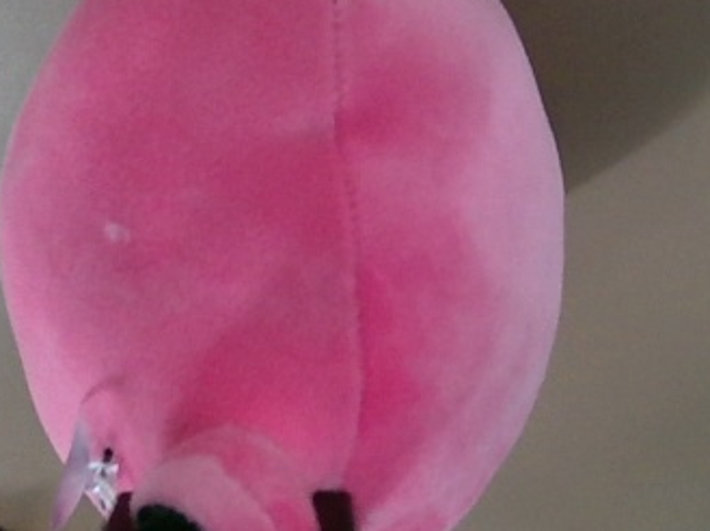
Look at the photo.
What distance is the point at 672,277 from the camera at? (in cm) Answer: About 32.4 cm.
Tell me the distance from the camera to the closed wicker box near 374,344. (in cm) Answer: Not in frame.
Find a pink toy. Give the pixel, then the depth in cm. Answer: 283,206, 14.5 cm
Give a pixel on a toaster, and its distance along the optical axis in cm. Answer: Not visible.
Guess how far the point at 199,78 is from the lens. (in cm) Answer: About 14.7 cm.
